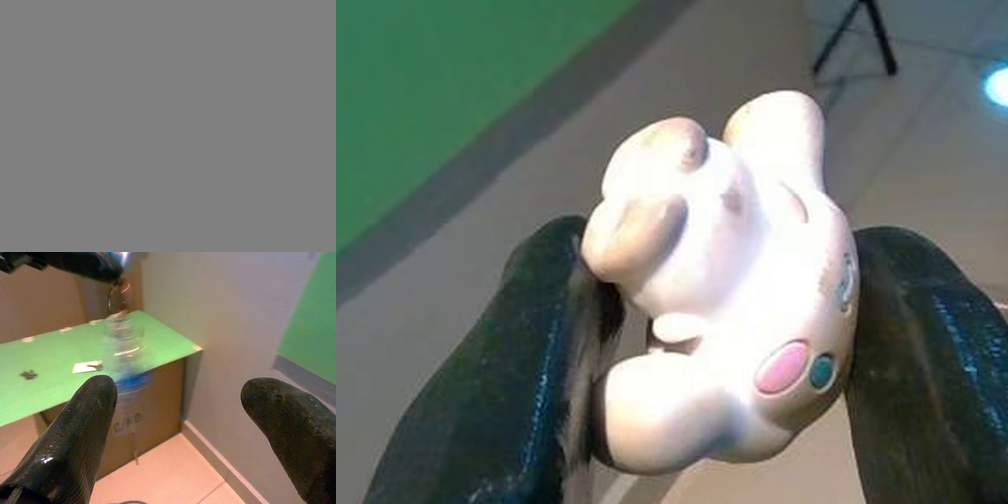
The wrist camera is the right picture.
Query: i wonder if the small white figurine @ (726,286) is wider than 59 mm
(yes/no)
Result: No.
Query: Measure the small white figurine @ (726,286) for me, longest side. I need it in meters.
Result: 0.037 m.
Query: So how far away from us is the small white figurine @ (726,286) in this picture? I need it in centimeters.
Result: 8.1 cm.
